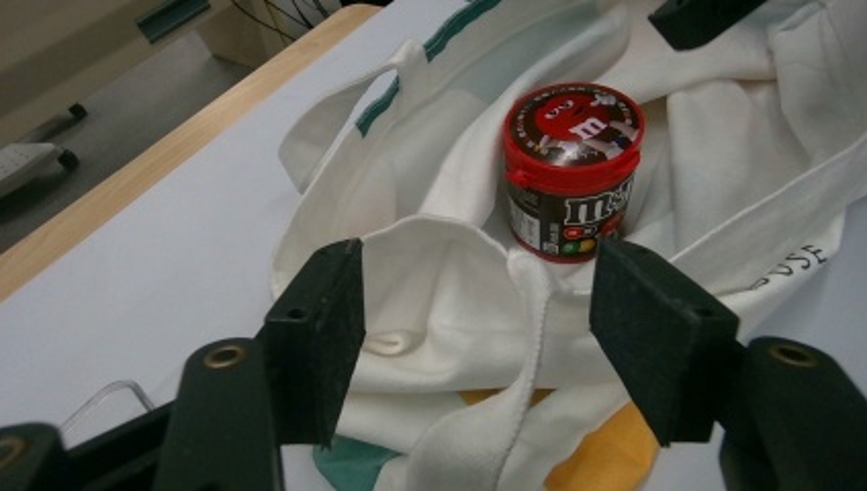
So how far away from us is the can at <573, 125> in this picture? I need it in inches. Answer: Somewhere near 8.0 in.
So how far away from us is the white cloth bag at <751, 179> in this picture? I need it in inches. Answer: Somewhere near 8.7 in.
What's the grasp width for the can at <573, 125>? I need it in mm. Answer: 57 mm wide.
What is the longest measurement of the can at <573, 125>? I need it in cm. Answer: 9.0 cm end to end.
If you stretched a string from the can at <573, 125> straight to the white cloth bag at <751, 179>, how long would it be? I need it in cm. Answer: They're about 9.9 cm apart.
